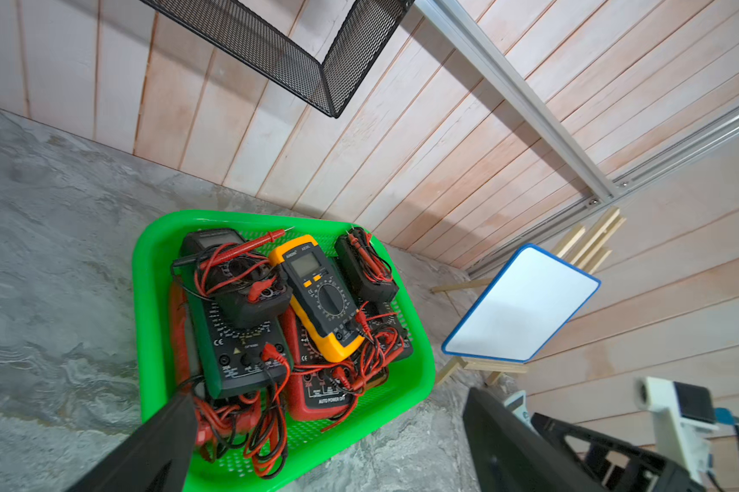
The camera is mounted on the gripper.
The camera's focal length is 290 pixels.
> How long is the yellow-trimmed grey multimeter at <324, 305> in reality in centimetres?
13.7 cm
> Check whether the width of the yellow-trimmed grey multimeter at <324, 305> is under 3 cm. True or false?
false
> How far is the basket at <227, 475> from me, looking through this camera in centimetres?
23.9 cm
